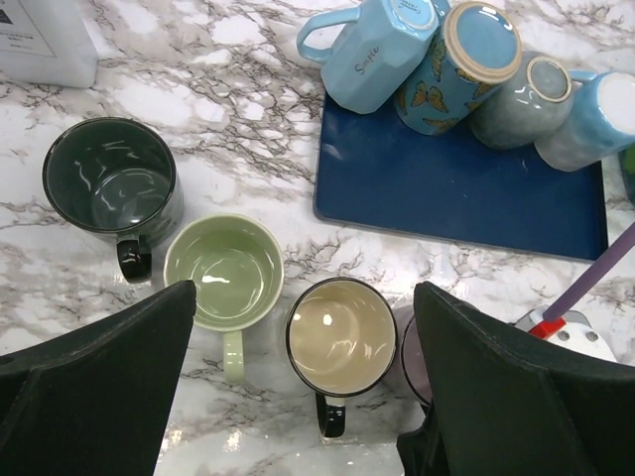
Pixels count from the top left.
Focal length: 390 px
Swinging the camera left or right would put the small white bottle at (47, 49) farther from the centre of view. Which is it?
1. left 2. right
2

Hit the small white bottle at (47, 49) from its right side, as seen in the image: would it move toward the picture's middle?
1. no 2. yes
1

Should someone who says the green mug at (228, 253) appears left of the gripper in the wrist camera view be corrected?
1. yes 2. no
2

